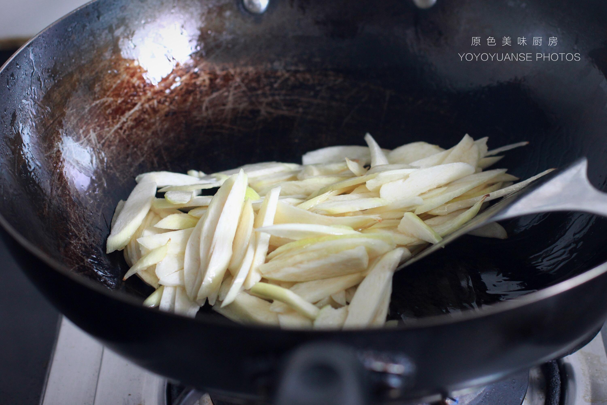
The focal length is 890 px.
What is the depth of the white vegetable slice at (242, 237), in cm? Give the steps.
Edges: (251, 201), (231, 273)
Real size ~ 3.4 cm
Size in the image = sqrt((251 - 231)**2 + (273 - 201)**2) = 75 px
Distance from the camera = focal length * real size / size in the image = 890 * 3.4 / 75 = 40.3 cm
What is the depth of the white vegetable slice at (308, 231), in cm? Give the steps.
Edges: (261, 231), (358, 231)
Real size ~ 4.4 cm
Size in the image = 358 - 261 = 97 px
Distance from the camera = focal length * real size / size in the image = 890 * 4.4 / 97 = 40.4 cm
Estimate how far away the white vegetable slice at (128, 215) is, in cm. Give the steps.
Edges: (154, 181), (106, 252)
Real size ~ 4.1 cm
Size in the image = sqrt((154 - 106)**2 + (252 - 181)**2) = 86 px
Distance from the camera = focal length * real size / size in the image = 890 * 4.1 / 86 = 42.4 cm
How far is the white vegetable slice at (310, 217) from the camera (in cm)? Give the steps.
Edges: (275, 211), (381, 219)
Real size ~ 4.9 cm
Size in the image = sqrt((381 - 275)**2 + (219 - 211)**2) = 106 px
Distance from the camera = focal length * real size / size in the image = 890 * 4.9 / 106 = 41.1 cm
